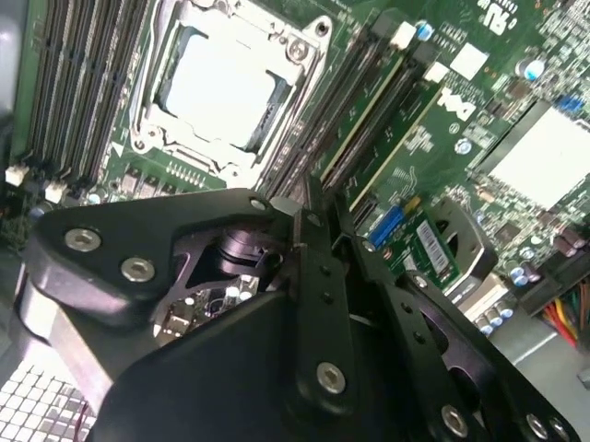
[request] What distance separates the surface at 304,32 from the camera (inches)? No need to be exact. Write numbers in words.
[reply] Six inches.
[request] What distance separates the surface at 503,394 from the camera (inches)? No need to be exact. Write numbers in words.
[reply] Three inches.
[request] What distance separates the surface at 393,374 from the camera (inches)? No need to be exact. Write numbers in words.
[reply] Three inches.
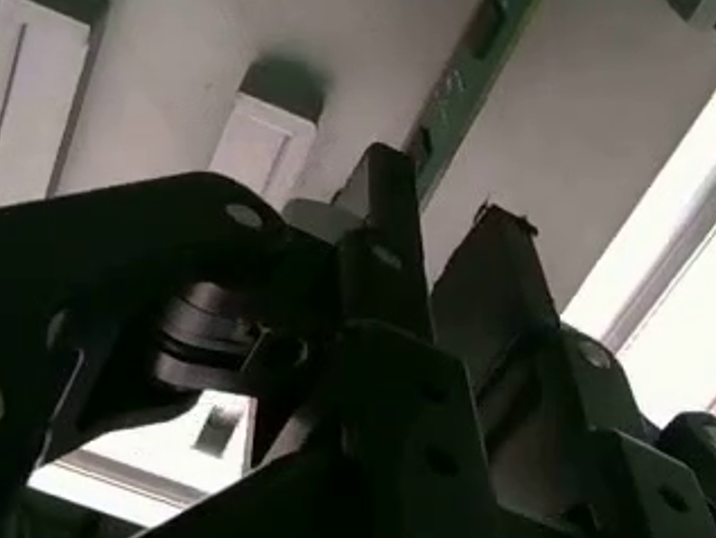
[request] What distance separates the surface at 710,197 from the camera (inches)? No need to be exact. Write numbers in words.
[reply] Eight inches.
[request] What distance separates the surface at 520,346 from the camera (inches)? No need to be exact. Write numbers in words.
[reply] Five inches.
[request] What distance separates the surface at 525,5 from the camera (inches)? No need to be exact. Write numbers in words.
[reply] Six inches.
